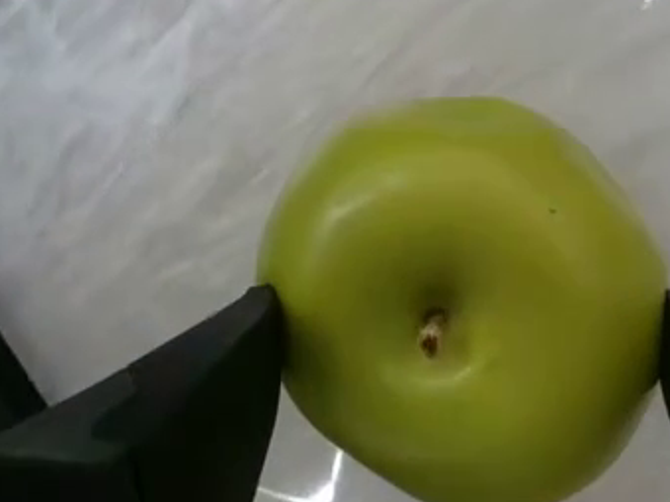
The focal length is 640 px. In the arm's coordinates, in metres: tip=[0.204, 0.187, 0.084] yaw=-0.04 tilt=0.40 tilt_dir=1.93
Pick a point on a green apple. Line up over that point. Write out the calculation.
Green apple: at (463, 303)
Where the gripper would land: (471, 317)
Offset right in the image ≈ 0.000 m
Offset up in the image ≈ 0.003 m
Image right, in the arm's axes = (cos(yaw), sin(yaw)) = (cos(-0.04), sin(-0.04)) = (0.999, -0.040)
Image up, in the arm's axes = (-sin(yaw), cos(yaw)) = (0.040, 0.999)
Move = offset right × image right + offset up × image up = 0.000 × (0.999, -0.040) + 0.003 × (0.040, 0.999) = (0.000, 0.003) m
Goal = tip + move = (0.204, 0.187) + (0.000, 0.003) = (0.204, 0.190) m
Length of the move = √(0.000² + 0.003²) = 0.003 m
Lined up before the move (within 0.02 m)? 0.003 < 0.02, so yes
